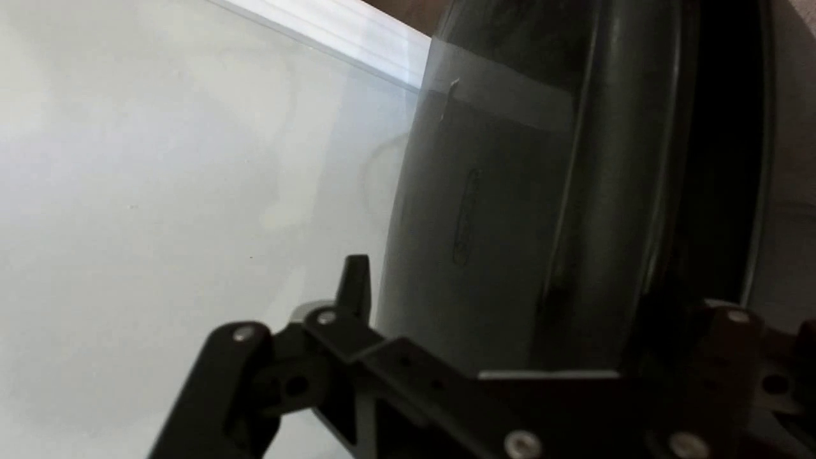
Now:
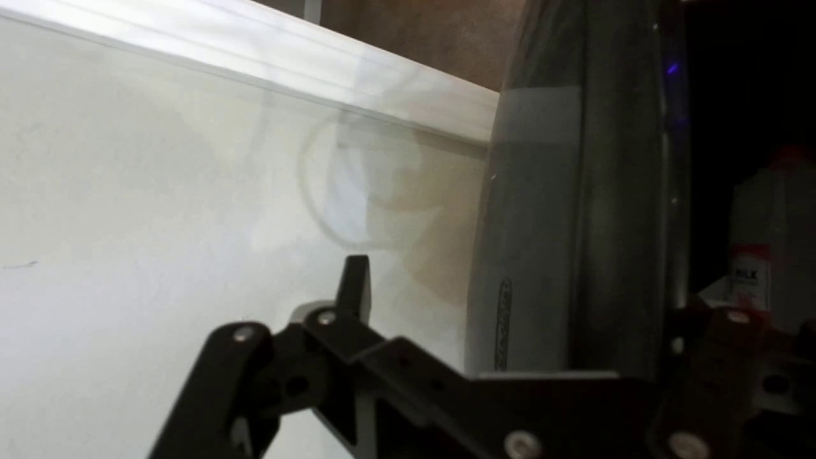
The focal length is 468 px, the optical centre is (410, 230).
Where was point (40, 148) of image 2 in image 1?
out of view
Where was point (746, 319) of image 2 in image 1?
on the gripper
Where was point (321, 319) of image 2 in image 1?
on the gripper
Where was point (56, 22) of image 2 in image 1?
out of view
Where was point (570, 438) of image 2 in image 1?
on the gripper
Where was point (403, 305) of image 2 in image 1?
[307, 230]
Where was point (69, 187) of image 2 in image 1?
out of view
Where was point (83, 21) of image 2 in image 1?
out of view
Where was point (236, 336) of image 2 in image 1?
on the gripper
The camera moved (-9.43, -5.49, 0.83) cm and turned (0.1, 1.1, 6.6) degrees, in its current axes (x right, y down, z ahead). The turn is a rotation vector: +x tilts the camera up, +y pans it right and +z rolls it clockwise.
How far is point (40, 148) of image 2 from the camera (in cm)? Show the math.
In image 1: out of view, so can't triangulate
Depth ≈ 27.1 cm
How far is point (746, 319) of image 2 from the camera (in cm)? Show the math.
In image 1: it moves with the camera, so can't triangulate
Depth ≈ 11.5 cm
